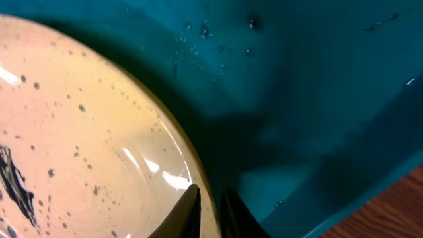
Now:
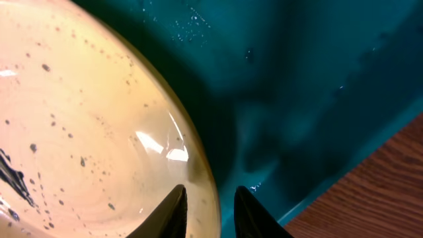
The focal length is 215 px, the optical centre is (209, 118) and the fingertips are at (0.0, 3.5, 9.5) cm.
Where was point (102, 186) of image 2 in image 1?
[109, 214]
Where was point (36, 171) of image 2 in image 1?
[47, 194]
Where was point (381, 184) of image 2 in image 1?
[358, 235]
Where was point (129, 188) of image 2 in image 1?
[135, 219]
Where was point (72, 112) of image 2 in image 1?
[96, 147]
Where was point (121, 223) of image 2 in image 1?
out of view
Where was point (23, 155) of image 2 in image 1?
[39, 177]
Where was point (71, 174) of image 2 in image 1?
[82, 201]
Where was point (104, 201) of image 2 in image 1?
[107, 228]
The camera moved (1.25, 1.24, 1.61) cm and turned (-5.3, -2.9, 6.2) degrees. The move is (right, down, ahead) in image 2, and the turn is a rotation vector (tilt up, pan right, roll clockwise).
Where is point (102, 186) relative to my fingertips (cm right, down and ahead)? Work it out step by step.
In image 1: (109, 214)
Lens distortion: small
With the camera's turn undone = (109, 214) rotated by (5.3, 2.9, -6.2) degrees = (135, 198)
Disparity in x = 135 − 102 = 33 px
Pixels from centre = 135 − 209 = -74 px
Depth = (focal length × move right − pixels from centre × move ahead) / disparity = (215 × 1.25 − (-74) × 1.61) / 33 = (268.75 − (-119.14)) / 33 = 387.89 / 33 = 11.8 cm
Right of the camera = (x − centre x) × depth / focal length = (102 − 209) × 11.8 / 215 = -5.9 cm
Down from the camera = (y − centre y) × depth / focal length = (186 − 118) × 11.8 / 215 = 3.7 cm
From the fingertips = (right, down, depth) − fingertips = (-5.9, 3.7, 11.8) − (0.0, 3.5, 9.5) = (-5.9, 0.2, 2.3) cm
If I closed now, would that point be between the fingertips? no
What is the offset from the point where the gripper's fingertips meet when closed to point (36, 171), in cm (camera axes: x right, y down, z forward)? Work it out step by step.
In image 1: (47, 194)
Lens distortion: small
With the camera's turn undone = (47, 194) rotated by (5.3, 2.9, -6.2) degrees = (75, 185)
Disparity in x = 75 − 36 = 39 px
Pixels from centre = 75 − 209 = -134 px
Depth = (focal length × move right − pixels from centre × move ahead) / disparity = (215 × 1.25 − (-134) × 1.61) / 39 = (268.75 − (-215.74)) / 39 = 484.49 / 39 = 12.4 cm
Right of the camera = (x − centre x) × depth / focal length = (36 − 209) × 12.4 / 215 = -10.0 cm
Down from the camera = (y − centre y) × depth / focal length = (171 − 118) × 12.4 / 215 = 3.1 cm
From the fingertips = (right, down, depth) − fingertips = (-10.0, 3.1, 12.4) − (0.0, 3.5, 9.5) = (-10.0, -0.4, 2.9) cm
If I closed now, would that point be between the fingertips? no
